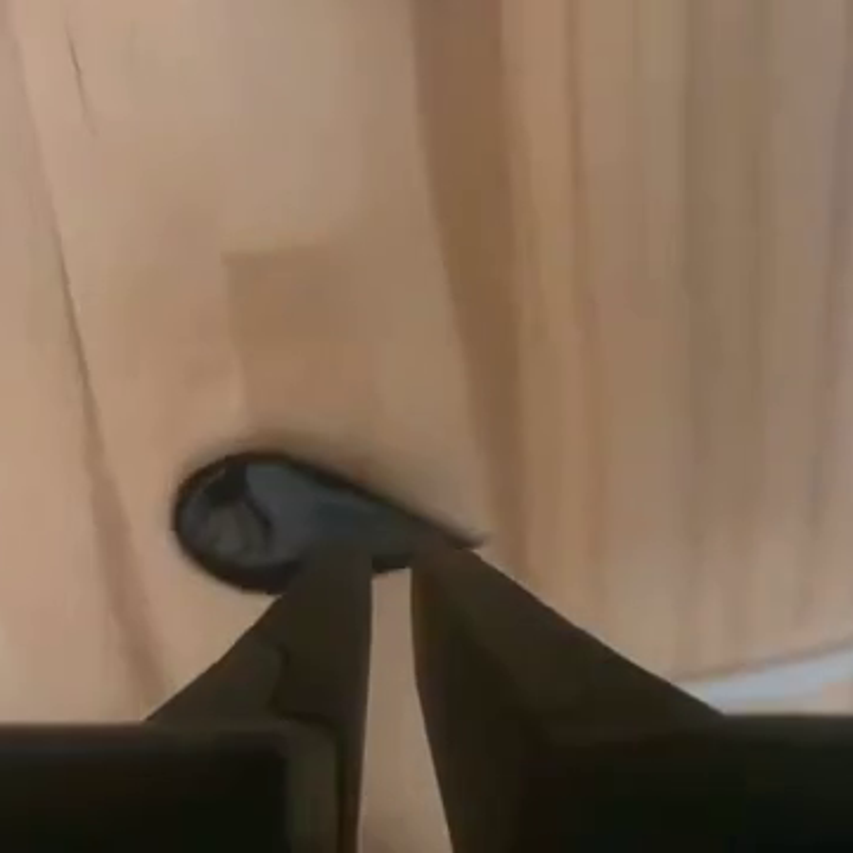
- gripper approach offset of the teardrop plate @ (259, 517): 130 mm
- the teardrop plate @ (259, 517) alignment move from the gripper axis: 31 mm left, 59 mm down
